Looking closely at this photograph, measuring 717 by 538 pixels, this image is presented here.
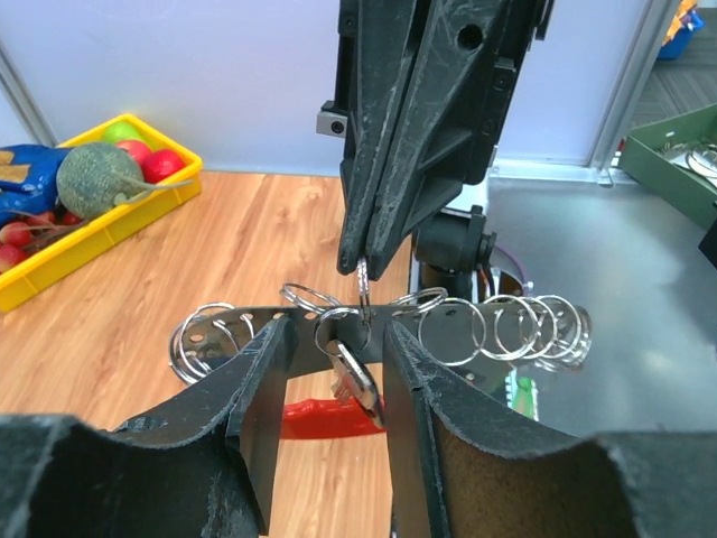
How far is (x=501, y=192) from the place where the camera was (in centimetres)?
79.2

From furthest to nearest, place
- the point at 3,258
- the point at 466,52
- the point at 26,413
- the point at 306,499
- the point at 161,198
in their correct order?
the point at 161,198 > the point at 3,258 > the point at 26,413 > the point at 306,499 > the point at 466,52

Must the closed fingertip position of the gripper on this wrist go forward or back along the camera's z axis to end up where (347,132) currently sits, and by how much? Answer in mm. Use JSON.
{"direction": "forward", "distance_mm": 60}

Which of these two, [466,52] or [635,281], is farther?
[635,281]

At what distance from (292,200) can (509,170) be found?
0.366 m

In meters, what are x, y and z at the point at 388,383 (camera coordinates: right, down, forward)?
(0.007, 0.029, 0.121)

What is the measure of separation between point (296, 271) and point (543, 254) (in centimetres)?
35.2

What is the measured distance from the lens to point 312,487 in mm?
489

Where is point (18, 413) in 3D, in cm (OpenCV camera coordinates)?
(-40.2, 17.0, 54.7)

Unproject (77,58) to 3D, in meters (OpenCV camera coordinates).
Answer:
(-0.477, -0.357, 0.798)

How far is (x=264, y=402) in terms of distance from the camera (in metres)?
0.096

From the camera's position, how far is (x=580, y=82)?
73.2cm

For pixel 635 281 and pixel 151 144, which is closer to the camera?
pixel 635 281

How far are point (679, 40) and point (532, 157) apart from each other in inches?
102.10

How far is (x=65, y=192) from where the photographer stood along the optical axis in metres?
0.669

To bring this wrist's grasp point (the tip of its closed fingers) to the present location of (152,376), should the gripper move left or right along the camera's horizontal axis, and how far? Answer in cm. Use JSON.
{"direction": "left", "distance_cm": 24.4}

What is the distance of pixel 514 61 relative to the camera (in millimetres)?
188

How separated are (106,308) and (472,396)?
2.196ft

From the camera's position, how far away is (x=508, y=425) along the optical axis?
7.5cm

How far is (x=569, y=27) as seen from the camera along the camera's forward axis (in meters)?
0.677

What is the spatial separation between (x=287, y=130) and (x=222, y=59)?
0.512 feet

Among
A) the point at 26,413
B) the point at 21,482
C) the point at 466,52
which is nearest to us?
the point at 21,482

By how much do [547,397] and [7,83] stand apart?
99.3 centimetres

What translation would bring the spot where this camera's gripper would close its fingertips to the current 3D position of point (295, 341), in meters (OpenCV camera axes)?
(-0.012, 0.004, 0.003)

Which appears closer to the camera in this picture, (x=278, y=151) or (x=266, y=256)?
(x=266, y=256)

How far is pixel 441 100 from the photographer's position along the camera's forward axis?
0.505 feet

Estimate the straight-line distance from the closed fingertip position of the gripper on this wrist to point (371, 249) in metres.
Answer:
0.027
